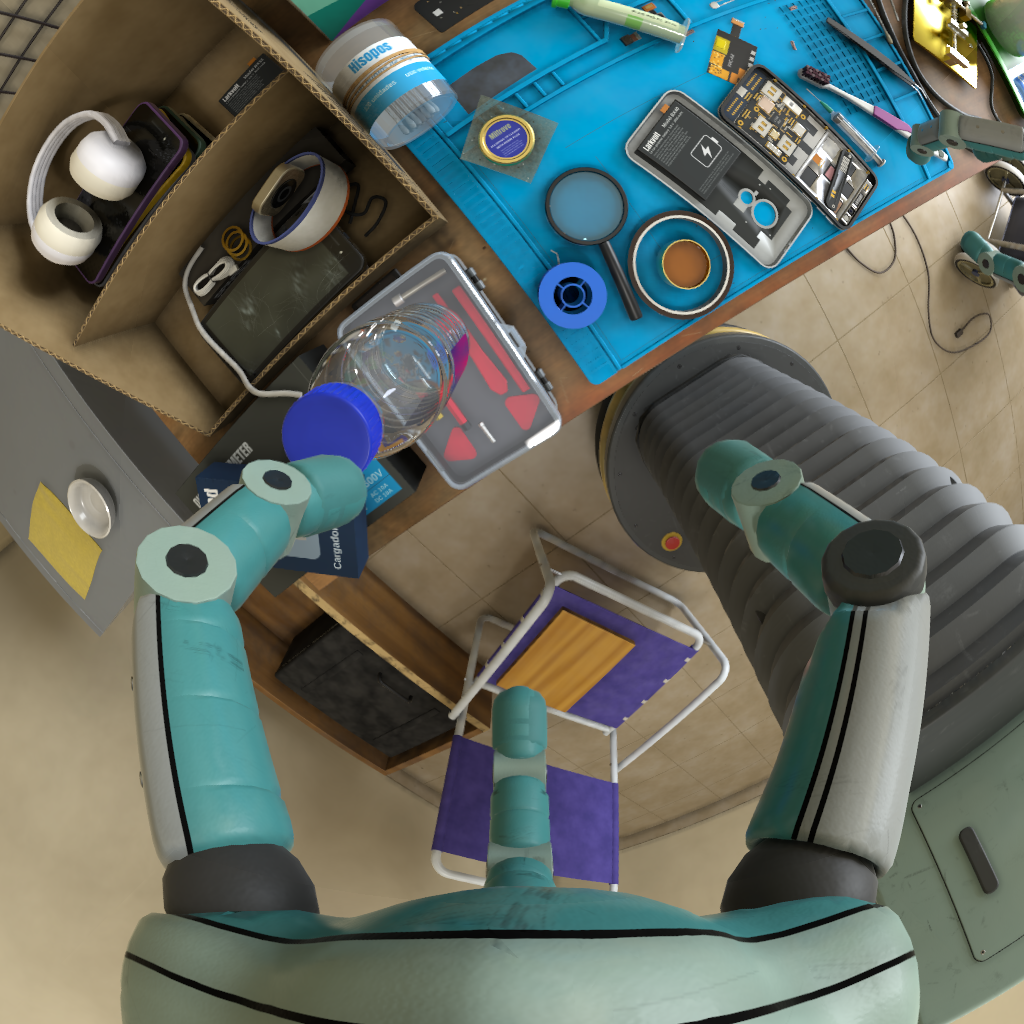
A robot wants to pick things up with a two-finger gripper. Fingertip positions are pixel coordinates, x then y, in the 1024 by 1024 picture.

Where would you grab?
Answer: [[679, 227], [681, 301]]

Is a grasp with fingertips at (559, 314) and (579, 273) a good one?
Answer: No

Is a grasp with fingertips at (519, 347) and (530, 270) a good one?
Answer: No

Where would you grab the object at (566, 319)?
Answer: [[548, 334], [591, 253]]

